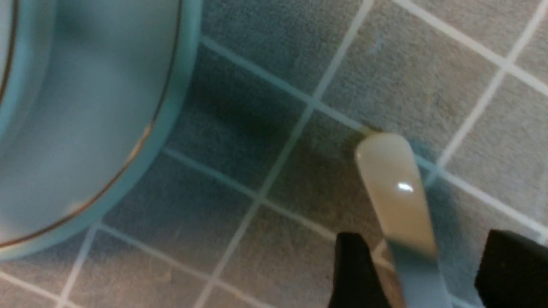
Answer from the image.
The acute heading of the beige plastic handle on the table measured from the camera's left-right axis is 68 degrees.
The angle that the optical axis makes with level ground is 74 degrees.
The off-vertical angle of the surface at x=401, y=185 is 87 degrees.
